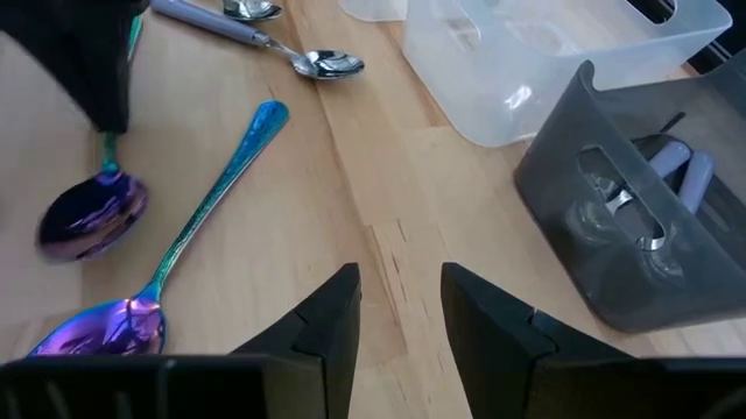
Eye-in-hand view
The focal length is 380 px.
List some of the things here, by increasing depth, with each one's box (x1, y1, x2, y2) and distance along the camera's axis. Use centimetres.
gray plastic bin: [515, 51, 746, 332], 18.1 cm
clear plastic bin: [404, 0, 732, 147], 21.9 cm
silver spoon: [150, 0, 365, 80], 25.8 cm
purple handled utensil: [678, 151, 713, 214], 27.5 cm
purple handled utensil: [606, 141, 691, 215], 28.0 cm

